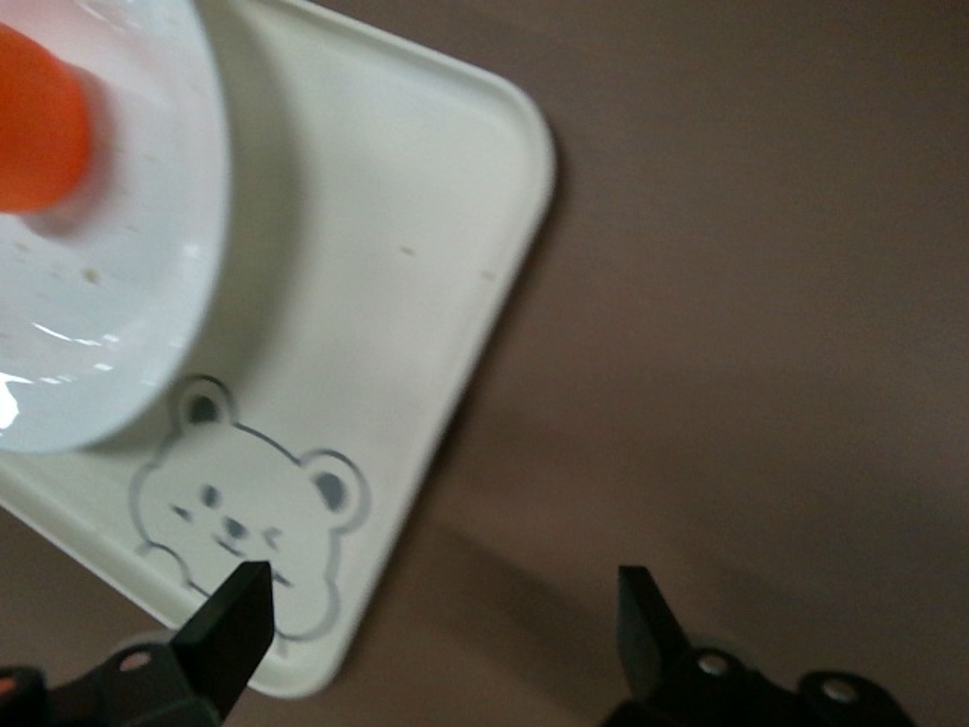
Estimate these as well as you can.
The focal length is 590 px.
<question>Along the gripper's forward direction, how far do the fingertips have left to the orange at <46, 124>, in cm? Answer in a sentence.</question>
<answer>In the pointing direction, the distance still to close between the jaws and the orange at <46, 124> is 9.3 centimeters.</answer>
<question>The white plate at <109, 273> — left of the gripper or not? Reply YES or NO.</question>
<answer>YES.</answer>
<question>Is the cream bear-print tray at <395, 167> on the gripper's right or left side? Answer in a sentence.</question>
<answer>The cream bear-print tray at <395, 167> lies to the gripper's left.</answer>
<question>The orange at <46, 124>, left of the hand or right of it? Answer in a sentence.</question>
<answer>The orange at <46, 124> is positioned to the gripper's left.</answer>
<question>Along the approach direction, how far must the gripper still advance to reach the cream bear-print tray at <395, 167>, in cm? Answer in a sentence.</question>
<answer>The approach depth from the fingertips to the cream bear-print tray at <395, 167> is about 8.1 centimeters.</answer>
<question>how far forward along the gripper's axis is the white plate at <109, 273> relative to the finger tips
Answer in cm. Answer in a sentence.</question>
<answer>The forward distance from the fingertips along the approach axis to the white plate at <109, 273> is 11.5 centimeters.</answer>
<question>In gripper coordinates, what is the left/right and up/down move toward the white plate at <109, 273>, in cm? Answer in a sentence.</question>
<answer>To line the gripper up with the white plate at <109, 273> in its own frame, it should move 16.1 centimeters left and 9.0 centimeters up.</answer>
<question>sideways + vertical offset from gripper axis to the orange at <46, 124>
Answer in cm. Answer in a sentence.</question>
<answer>In gripper coordinates, pointing the fingers straight at the orange at <46, 124> calls for a shift of 16.9 centimeters left and 14.9 centimeters up.</answer>
